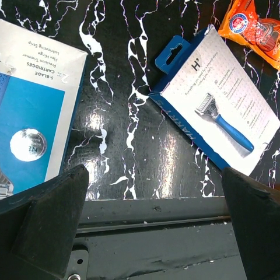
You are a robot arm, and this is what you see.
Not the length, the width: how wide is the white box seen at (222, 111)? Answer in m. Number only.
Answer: 0.118
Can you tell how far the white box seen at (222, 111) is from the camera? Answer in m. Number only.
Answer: 0.294
